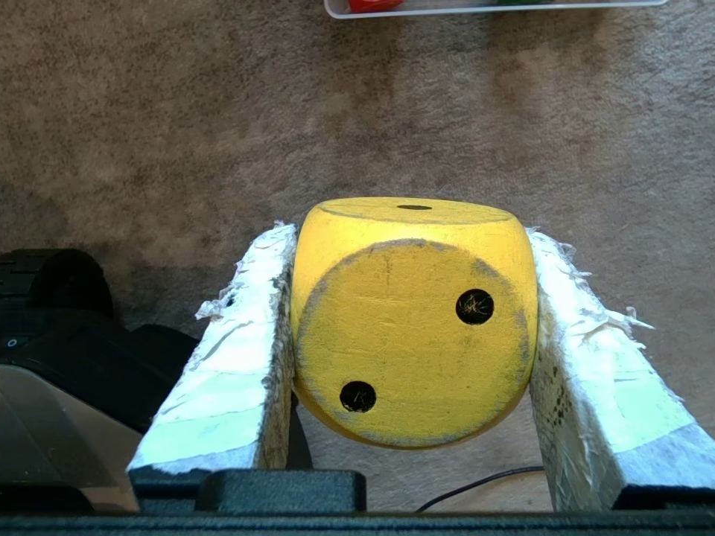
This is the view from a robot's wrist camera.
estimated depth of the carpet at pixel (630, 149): 46.5 centimetres
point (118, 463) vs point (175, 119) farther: Point (175, 119)
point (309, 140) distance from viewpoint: 47.5 centimetres
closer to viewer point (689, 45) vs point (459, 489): Point (689, 45)
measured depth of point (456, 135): 46.6 centimetres
